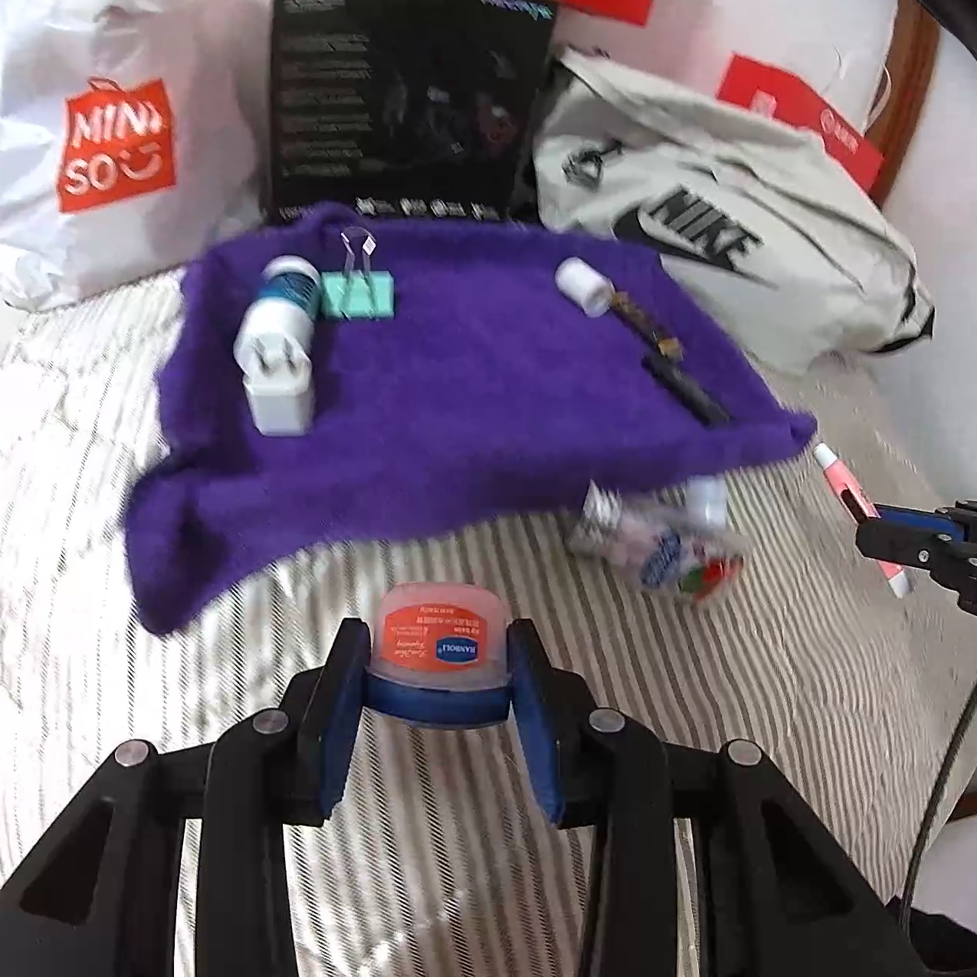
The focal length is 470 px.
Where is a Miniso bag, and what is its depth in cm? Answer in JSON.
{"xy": [159, 179], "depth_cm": 20.8}
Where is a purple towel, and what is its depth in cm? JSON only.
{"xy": [479, 404], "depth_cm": 23.8}
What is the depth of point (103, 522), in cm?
18.3
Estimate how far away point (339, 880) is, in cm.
12.3
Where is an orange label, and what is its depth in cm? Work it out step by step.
Location: (427, 636)
Endpoints: (382, 635), (485, 639)
Span in pixels = √((485 - 382)² + (639 - 635)²) = 103 px
Actual span ≈ 2.5 cm
Distance from the camera = focal length × actual span / span in pixels = 470 × 2.5 / 103 = 11.4 cm
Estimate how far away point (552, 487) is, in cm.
19.7
